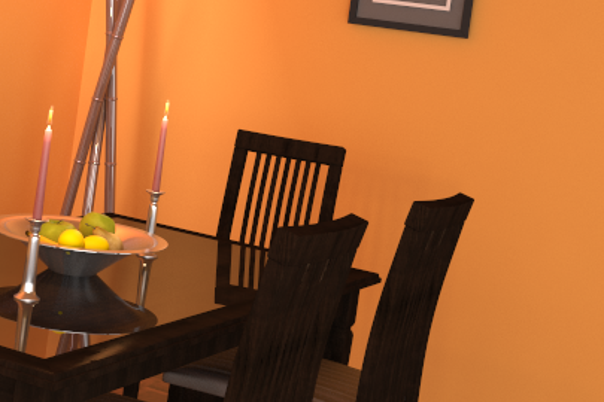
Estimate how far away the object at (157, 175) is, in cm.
267.9
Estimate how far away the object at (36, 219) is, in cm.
216.8
